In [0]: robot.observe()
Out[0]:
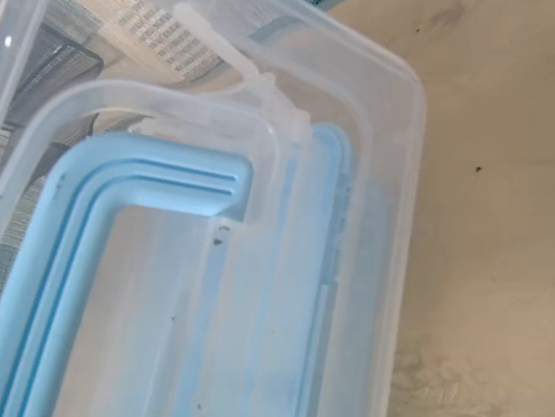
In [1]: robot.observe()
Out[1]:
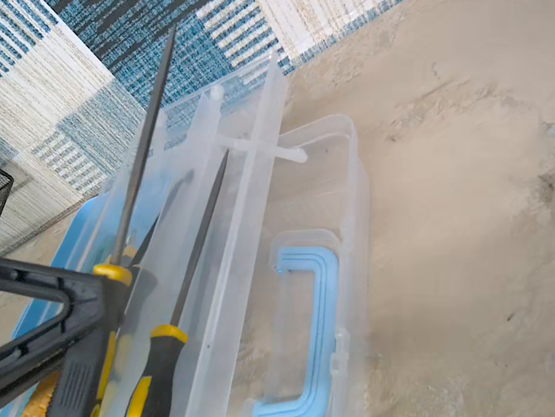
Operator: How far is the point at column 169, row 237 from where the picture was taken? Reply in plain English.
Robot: The camera sees the point at column 169, row 237 at a depth of 23 cm.
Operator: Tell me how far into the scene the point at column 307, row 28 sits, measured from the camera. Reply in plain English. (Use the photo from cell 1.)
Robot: The camera sees the point at column 307, row 28 at a depth of 52 cm.
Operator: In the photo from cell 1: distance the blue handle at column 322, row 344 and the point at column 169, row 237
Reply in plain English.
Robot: In the real scene, the blue handle at column 322, row 344 and the point at column 169, row 237 are separated by 12 cm, point to point.
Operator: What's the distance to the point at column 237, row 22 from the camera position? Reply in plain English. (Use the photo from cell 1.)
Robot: The distance between the camera and the point at column 237, row 22 comes out to 51 cm.
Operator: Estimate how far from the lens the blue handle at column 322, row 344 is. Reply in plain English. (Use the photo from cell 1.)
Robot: The distance from the camera to the blue handle at column 322, row 344 is 27 cm.
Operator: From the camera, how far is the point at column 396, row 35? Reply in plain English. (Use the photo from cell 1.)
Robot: The image puts the point at column 396, row 35 at a depth of 43 cm.
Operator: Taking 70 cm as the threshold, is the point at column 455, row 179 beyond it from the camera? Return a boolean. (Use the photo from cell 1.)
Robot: false
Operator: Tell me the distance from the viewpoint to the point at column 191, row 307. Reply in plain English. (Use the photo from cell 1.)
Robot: Looking through the camera, the point at column 191, row 307 is about 19 cm away.
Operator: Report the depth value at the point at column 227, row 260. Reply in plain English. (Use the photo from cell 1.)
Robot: Along the camera's viewing axis, the point at column 227, row 260 is 17 cm out.
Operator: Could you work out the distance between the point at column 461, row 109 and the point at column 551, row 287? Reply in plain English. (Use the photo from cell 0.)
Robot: The actual distance between the point at column 461, row 109 and the point at column 551, row 287 is close to 11 cm.
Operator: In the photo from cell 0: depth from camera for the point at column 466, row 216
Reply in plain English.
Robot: The scene depth at the point at column 466, row 216 is 24 cm.
